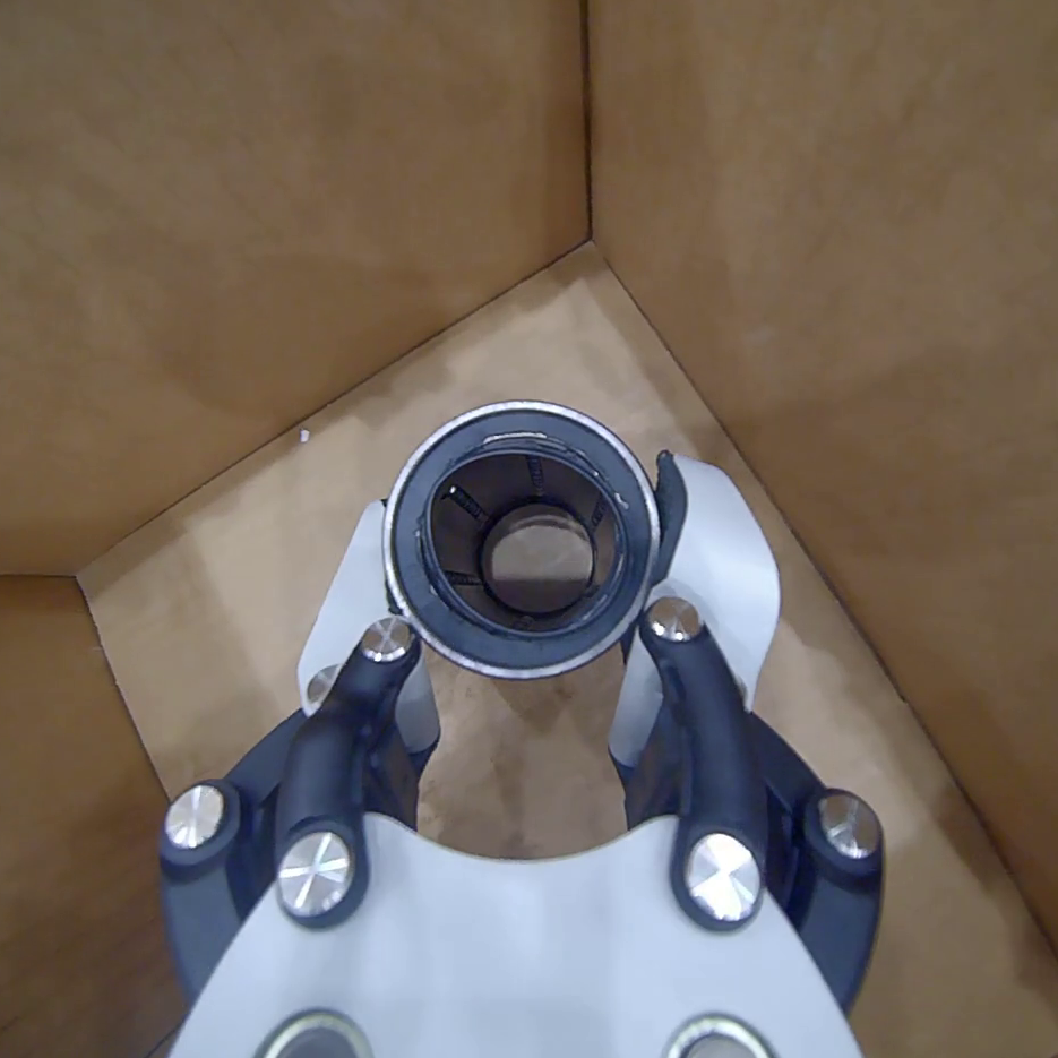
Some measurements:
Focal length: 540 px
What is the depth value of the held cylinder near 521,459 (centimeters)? ~10.5 centimeters.
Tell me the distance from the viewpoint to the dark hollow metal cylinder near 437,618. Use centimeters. ~9.7 centimeters.
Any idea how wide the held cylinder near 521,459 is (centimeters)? ~4.9 centimeters.
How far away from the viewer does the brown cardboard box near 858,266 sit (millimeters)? ~77 millimeters.
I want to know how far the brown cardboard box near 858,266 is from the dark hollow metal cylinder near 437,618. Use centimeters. ~8.9 centimeters.
